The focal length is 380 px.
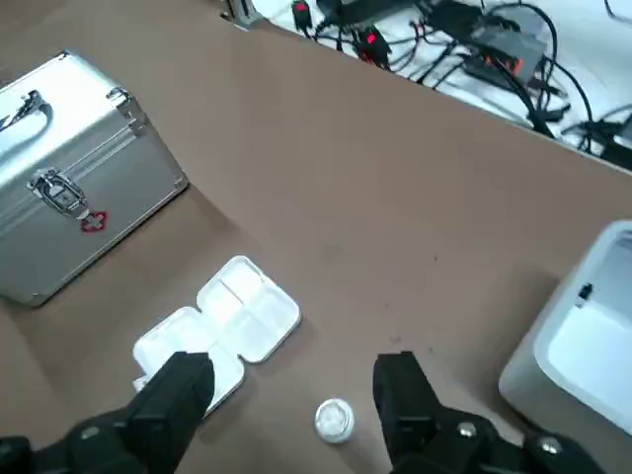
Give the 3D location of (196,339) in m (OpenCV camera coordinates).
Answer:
(-0.129, 0.103, 0.400)

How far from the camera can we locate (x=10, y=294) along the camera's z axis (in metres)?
0.426

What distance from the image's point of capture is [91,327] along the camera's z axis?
44.0 cm

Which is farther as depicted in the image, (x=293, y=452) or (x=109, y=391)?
(x=109, y=391)

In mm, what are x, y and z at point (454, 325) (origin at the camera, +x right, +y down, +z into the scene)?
(136, 85, 383)

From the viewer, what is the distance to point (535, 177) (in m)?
0.459

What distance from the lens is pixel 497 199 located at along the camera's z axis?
0.450 metres

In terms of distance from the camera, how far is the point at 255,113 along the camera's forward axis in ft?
1.945

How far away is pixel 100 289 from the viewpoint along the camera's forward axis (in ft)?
1.527

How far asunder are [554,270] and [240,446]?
36.0 cm

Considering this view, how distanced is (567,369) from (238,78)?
2.015 feet

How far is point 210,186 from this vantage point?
1.730 feet

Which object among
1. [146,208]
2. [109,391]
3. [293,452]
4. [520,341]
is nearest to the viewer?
[293,452]

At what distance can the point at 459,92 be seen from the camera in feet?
1.856

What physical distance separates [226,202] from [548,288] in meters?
0.390

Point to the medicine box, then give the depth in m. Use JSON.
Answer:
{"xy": [219, 331], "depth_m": 0.401}

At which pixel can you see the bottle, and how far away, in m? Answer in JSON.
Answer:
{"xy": [333, 419], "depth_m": 0.313}

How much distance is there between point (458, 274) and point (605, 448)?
7.53 inches

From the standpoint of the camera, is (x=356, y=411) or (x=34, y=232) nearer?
(x=356, y=411)
